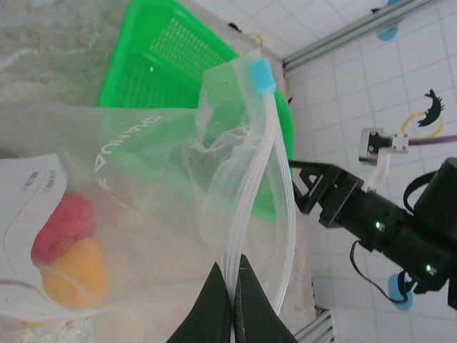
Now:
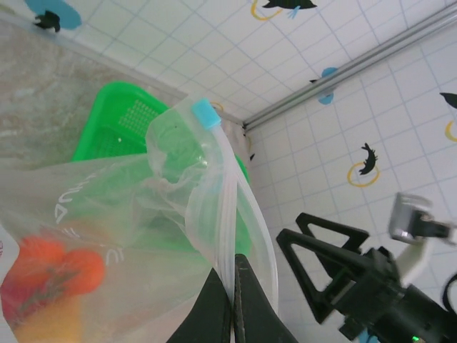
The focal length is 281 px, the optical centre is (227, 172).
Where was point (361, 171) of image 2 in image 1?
[420, 123]
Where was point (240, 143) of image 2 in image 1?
[279, 84]
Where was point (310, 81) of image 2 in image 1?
[371, 11]
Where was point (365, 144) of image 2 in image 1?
[430, 91]
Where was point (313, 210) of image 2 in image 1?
[356, 163]
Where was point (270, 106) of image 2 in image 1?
[316, 41]
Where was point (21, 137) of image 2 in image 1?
[43, 58]
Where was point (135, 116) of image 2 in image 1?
[172, 41]
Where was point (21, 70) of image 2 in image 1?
out of view
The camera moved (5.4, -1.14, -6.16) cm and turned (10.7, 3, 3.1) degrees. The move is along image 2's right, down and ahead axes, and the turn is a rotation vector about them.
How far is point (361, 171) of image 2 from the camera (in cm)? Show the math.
Match in image 1: (420, 123)
Lens distortion: small
With the camera's turn undone = (420, 123) rotated by (-10.7, -3, -3.1) degrees = (395, 167)
Shift in x = 395 - 361 = 34 px
Pixels from centre = 395 - 227 = 168 px
Depth = (focal length * move right - pixels from centre * move ahead) / shift = (281 * 5.4 - 168 * (-6.16)) / 34 = (1517.4 - (-1034.88)) / 34 = 2552.28 / 34 = 75.1 cm
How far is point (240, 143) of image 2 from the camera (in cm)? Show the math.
Match in image 1: (279, 84)
Lens distortion: small
With the camera's turn undone = (279, 84) rotated by (-10.7, -3, -3.1) degrees = (259, 137)
Shift in x = 259 - 240 = 19 px
Pixels from centre = 259 - 227 = 32 px
Depth = (focal length * move right - pixels from centre * move ahead) / shift = (281 * 5.4 - 32 * (-6.16)) / 19 = (1517.4 - (-197.12)) / 19 = 1714.52 / 19 = 90.2 cm
